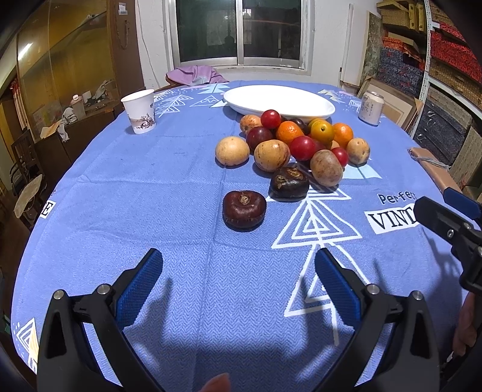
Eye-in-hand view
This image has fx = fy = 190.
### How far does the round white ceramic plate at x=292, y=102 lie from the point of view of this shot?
around 42.8 cm

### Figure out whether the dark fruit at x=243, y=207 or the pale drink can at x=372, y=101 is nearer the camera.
the dark fruit

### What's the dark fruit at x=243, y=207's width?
around 4.0 cm

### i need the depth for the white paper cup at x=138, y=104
around 29.0 cm

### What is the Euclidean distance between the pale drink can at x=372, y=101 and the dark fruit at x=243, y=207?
around 46.3 cm

